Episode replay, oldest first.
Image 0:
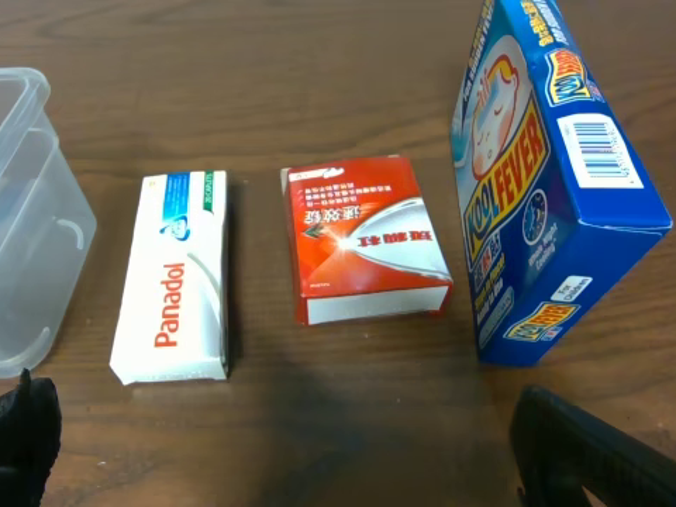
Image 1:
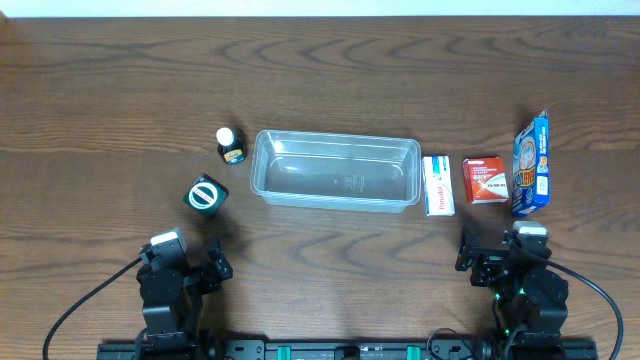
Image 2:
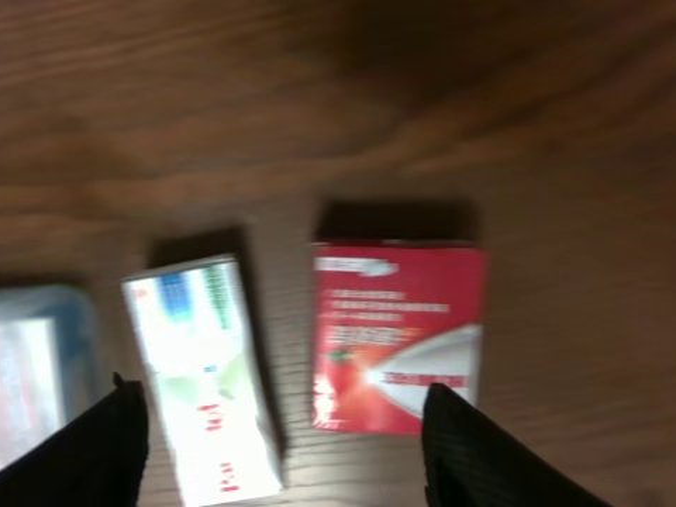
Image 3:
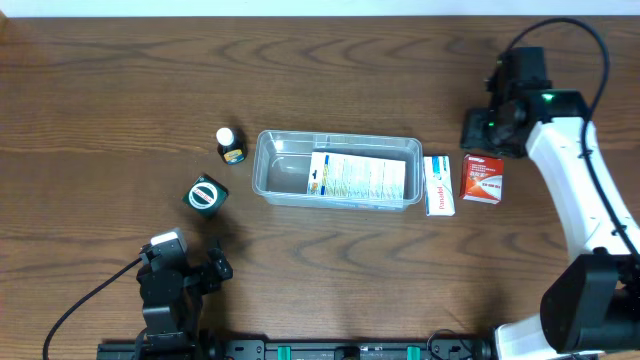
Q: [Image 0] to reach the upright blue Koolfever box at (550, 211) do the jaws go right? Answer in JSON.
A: {"answer": true}
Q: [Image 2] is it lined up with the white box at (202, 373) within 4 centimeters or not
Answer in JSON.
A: {"answer": false}
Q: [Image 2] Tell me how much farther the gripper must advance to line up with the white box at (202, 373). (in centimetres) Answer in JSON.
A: {"answer_cm": 10.0}
